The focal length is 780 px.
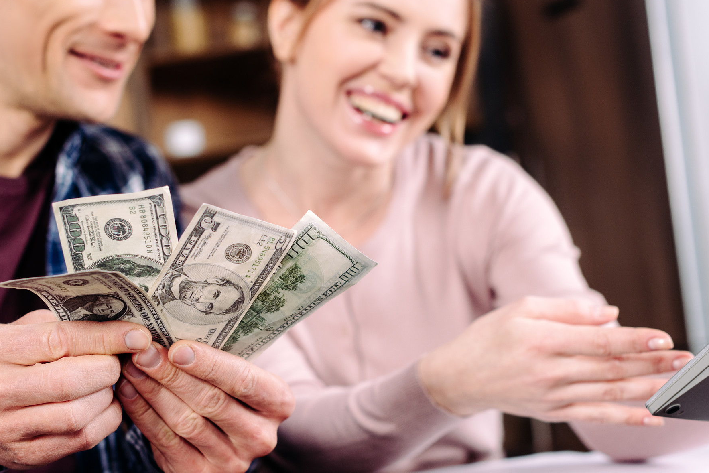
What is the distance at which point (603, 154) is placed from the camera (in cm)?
266

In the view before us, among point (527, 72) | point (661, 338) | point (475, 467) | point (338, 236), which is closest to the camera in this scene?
point (338, 236)

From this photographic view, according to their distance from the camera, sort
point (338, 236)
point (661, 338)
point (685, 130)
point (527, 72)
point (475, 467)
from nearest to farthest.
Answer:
point (338, 236) → point (661, 338) → point (475, 467) → point (685, 130) → point (527, 72)

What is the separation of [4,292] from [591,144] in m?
2.09

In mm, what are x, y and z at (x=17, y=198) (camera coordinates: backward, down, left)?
(-1263, -61, 542)

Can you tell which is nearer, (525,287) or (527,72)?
(525,287)

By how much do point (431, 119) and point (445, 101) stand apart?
99 mm

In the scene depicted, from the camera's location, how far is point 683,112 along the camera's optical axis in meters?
2.48

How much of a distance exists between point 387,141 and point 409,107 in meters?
0.08

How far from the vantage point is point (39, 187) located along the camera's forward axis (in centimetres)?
129

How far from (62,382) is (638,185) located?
222 centimetres

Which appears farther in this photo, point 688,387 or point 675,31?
point 675,31

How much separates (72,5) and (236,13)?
2.21 metres

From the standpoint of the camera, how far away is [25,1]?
3.87 ft

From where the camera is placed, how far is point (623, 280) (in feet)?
8.63

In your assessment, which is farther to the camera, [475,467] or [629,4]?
[629,4]

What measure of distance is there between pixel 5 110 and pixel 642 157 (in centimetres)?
198

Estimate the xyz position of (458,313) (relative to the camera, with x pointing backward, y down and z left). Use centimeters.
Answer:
(-144, 14, -19)

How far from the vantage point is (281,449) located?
1161mm

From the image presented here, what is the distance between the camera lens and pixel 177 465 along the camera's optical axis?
35.2 inches

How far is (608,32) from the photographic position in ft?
8.62

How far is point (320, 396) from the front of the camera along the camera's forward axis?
3.80ft

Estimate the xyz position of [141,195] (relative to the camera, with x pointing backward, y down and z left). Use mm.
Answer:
(-733, -38, 200)
